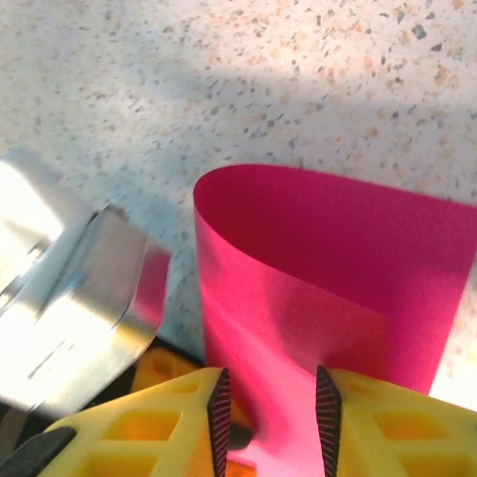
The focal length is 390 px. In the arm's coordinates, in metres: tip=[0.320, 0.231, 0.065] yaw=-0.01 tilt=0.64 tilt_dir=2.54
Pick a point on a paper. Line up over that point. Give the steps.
Paper: at (345, 249)
Where the gripper would land: (356, 320)
Gap right in the picture ≈ -0.002 m
Gap up in the picture ≈ 0.027 m
Picture right, in the arm's axes = (cos(yaw), sin(yaw)) = (cos(-0.01), sin(-0.01)) = (1.000, -0.010)
Picture up, in the arm's axes = (-sin(yaw), cos(yaw)) = (0.010, 1.000)
Move = gap right × picture right + gap up × picture up = -0.002 × (1.000, -0.010) + 0.027 × (0.010, 1.000) = (-0.002, 0.027) m
Goal = tip + move = (0.320, 0.231) + (-0.002, 0.027) = (0.318, 0.258) m
Length of the move = √((-0.002)² + 0.027²) = 0.027 m
Lined up already (within 0.02 m)? 0.027 ≥ 0.02, so no
